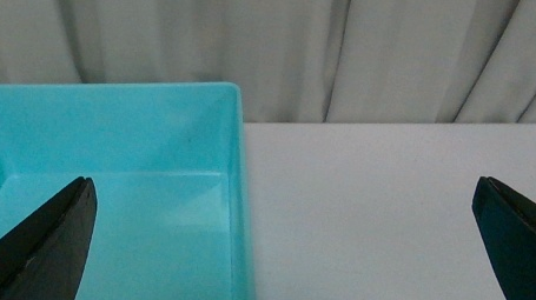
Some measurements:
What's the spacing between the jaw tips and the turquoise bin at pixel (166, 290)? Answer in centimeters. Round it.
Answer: 30
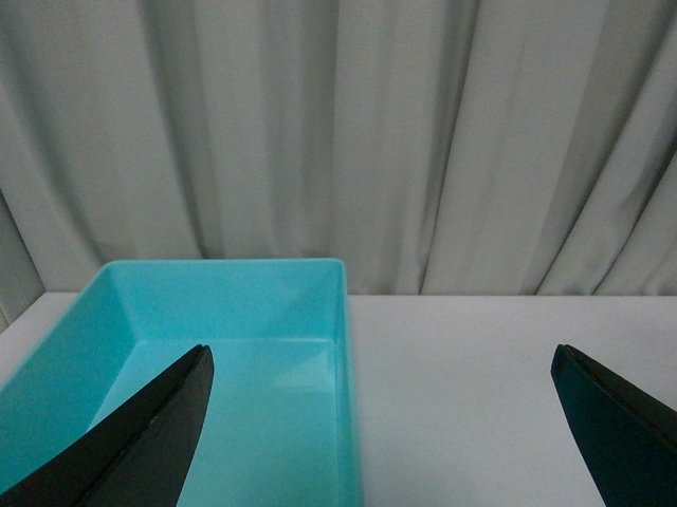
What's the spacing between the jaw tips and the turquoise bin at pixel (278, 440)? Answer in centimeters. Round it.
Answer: 30
